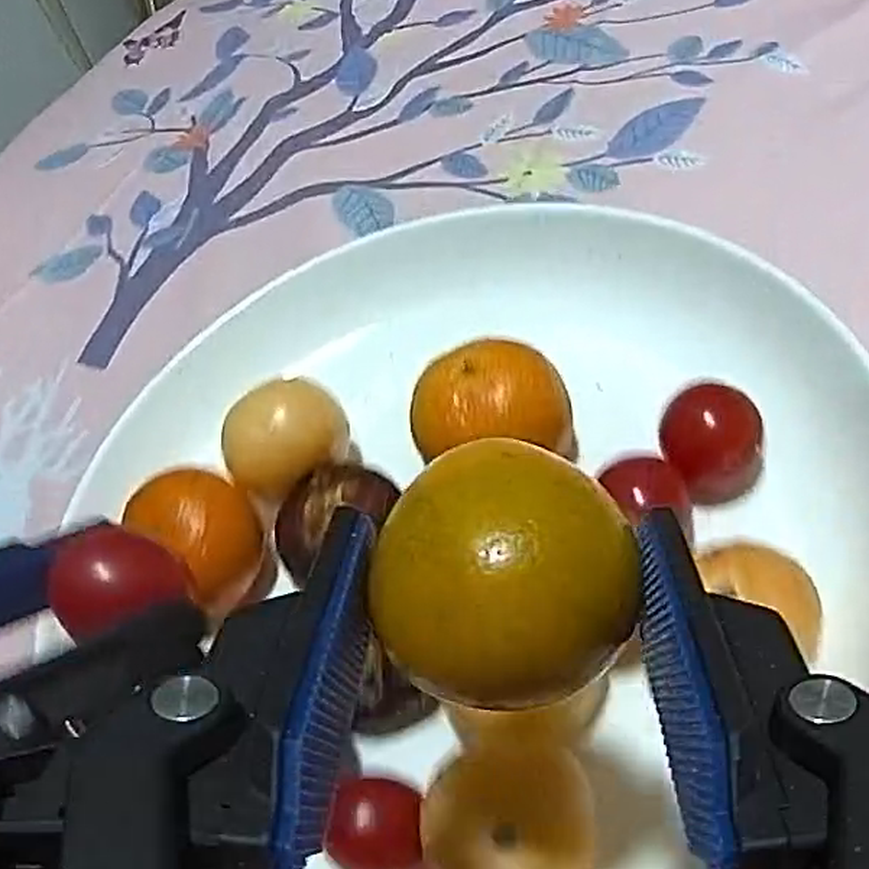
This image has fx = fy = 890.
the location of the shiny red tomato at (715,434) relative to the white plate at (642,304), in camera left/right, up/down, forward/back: 11 mm to the right, 35 mm down and 59 mm back
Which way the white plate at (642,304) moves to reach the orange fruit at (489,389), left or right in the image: left.
